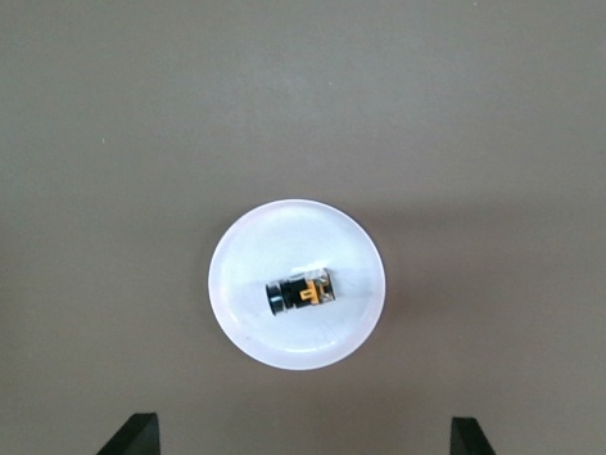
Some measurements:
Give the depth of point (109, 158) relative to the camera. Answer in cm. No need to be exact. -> roughly 53 centimetres
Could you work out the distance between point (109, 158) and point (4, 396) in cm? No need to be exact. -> roughly 31 centimetres
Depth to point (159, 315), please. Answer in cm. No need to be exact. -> roughly 56 centimetres
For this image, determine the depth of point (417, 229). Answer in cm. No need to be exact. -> roughly 52 centimetres
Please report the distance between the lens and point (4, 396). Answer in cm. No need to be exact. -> roughly 59 centimetres
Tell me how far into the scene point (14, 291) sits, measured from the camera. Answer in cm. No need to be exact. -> roughly 57 centimetres
